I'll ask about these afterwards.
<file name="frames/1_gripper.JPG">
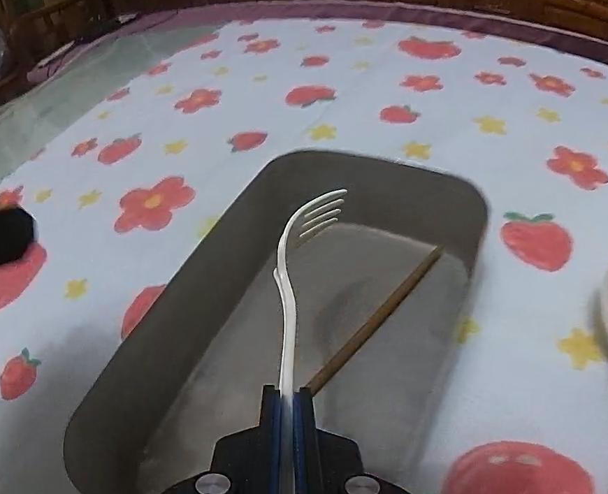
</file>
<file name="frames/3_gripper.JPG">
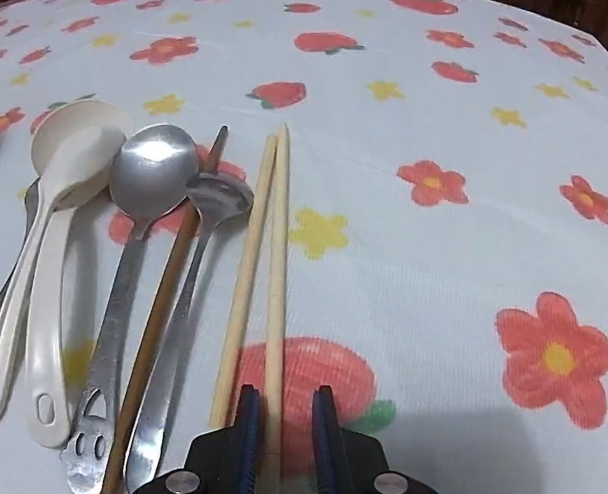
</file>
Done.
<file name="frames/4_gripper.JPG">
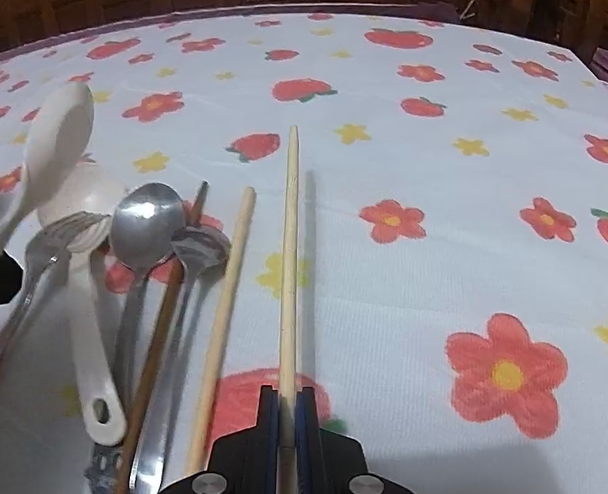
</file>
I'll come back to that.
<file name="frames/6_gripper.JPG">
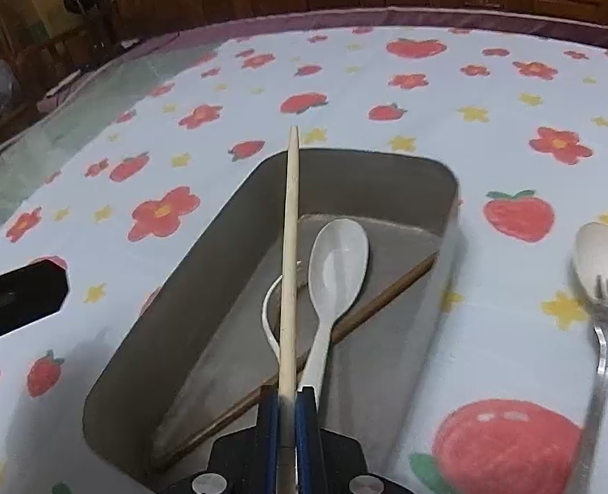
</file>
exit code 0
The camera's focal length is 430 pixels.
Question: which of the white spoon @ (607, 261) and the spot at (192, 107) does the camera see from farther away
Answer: It's the spot at (192, 107).

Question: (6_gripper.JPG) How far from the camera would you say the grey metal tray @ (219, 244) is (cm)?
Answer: 24 cm or so.

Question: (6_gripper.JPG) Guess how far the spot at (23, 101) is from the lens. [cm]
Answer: Maybe 151 cm.

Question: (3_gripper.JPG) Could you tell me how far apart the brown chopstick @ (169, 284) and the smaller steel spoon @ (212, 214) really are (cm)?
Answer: Around 4 cm, point to point.

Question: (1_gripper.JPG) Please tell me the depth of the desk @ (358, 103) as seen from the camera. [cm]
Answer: The depth is 39 cm.

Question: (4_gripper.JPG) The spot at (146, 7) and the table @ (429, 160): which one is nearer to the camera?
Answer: The nearer one is the table @ (429, 160).

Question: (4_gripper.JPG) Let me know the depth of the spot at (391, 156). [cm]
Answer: Roughly 26 cm from the viewpoint.

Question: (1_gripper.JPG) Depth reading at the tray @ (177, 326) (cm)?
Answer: Close to 19 cm.

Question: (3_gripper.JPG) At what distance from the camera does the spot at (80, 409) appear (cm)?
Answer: It's 12 cm away.

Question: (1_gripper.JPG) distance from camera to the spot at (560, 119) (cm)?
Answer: Depth: 35 cm.

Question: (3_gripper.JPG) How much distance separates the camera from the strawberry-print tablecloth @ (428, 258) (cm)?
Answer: Roughly 17 cm.

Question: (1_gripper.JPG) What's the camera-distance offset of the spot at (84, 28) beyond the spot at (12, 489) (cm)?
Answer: The gap is 132 cm.

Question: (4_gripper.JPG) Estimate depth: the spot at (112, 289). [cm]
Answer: The depth is 20 cm.

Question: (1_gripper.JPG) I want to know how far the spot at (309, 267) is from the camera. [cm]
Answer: Close to 25 cm.

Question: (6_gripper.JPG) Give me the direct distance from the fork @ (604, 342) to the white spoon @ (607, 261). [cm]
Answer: 5 cm

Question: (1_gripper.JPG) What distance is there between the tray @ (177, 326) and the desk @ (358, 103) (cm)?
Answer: Around 29 cm, point to point.

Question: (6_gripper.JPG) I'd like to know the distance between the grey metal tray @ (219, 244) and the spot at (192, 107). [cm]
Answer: Estimated: 35 cm.

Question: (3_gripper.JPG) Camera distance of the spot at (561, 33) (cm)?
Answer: Approximately 42 cm.

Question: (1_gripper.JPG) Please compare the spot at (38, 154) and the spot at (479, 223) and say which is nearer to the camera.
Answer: The spot at (479, 223) is in front.

